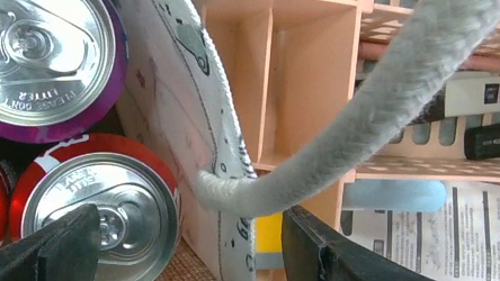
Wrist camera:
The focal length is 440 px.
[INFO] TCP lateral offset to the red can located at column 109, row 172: 0.029 m left
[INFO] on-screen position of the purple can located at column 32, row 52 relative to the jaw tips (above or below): above
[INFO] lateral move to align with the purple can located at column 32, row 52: 0.054 m left
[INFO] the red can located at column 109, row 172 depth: 0.148 m
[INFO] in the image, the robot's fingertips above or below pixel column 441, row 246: above
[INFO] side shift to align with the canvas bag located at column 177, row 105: 0.007 m left
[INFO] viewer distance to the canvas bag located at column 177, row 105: 0.151 m
